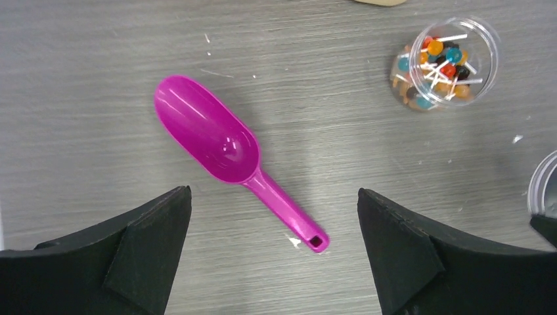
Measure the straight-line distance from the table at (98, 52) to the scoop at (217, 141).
~16.9 cm
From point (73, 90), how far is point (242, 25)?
~20.0 cm
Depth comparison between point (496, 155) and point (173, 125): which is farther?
point (496, 155)
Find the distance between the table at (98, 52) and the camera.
~30.9 cm
